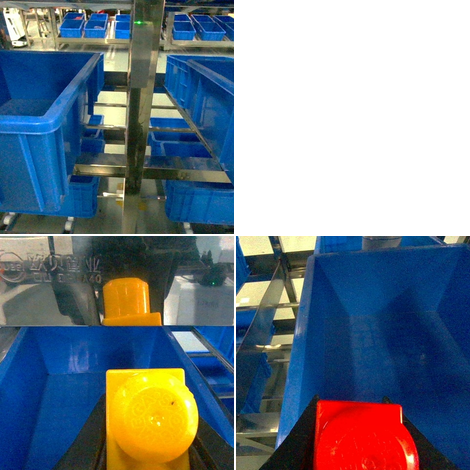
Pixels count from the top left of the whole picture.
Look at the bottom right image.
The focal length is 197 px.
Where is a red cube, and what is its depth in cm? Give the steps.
Position in the image: (363, 437)
Edge pixels: (315, 435), (410, 435)
Size in pixels = 410 - 315 = 95 px
Physical size: about 3.1 cm
Depth = focal length * physical size / size in pixels = 197 * 3.1 / 95 = 6.4 cm
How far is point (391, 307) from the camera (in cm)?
54.0
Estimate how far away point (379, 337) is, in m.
0.489
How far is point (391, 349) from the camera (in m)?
0.462
